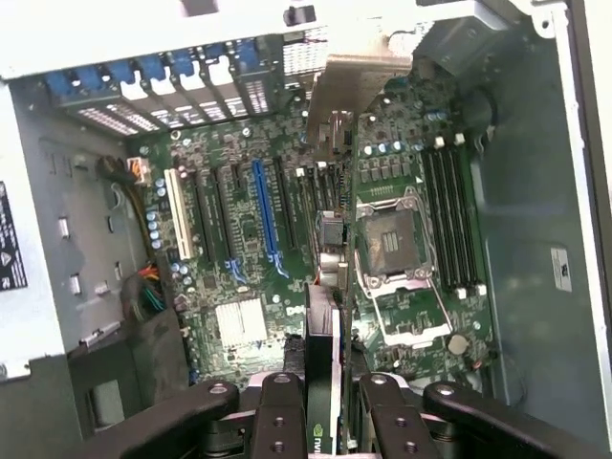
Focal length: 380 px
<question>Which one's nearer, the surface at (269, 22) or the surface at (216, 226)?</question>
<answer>the surface at (269, 22)</answer>
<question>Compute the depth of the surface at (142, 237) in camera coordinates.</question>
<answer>~0.362 meters</answer>
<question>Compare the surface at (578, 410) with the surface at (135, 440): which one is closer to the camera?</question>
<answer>the surface at (135, 440)</answer>
